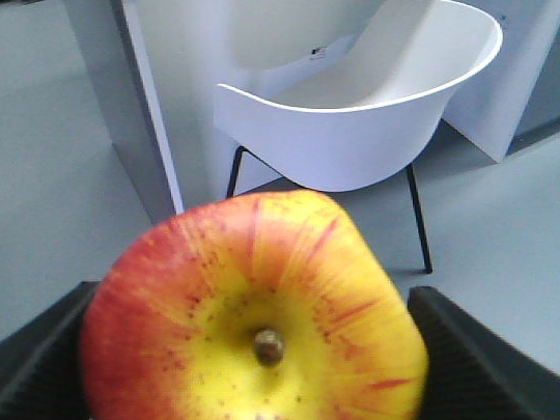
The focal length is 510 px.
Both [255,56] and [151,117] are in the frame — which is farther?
[255,56]

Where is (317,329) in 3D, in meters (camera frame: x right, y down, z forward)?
(0.008, 0.024, 0.105)

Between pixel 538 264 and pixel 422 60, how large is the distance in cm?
73.1

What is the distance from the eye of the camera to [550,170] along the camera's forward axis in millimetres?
1774

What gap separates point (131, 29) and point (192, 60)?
26.1 centimetres

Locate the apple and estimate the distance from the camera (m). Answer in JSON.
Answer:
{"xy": [256, 339], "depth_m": 0.109}

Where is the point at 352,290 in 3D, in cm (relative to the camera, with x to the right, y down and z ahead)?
(1.5, 1.6, 10.5)

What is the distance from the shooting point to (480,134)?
1.84 metres

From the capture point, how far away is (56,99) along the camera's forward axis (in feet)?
6.69

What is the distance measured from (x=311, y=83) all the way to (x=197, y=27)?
1.442 ft

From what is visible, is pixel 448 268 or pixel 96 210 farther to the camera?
pixel 96 210

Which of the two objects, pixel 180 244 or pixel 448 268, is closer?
pixel 180 244

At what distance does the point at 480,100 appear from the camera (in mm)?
1767

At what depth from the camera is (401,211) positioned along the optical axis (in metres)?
1.66

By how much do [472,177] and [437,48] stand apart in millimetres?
709

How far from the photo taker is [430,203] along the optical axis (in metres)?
1.68

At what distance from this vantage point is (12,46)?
229.8cm

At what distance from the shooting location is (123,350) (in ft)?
0.33
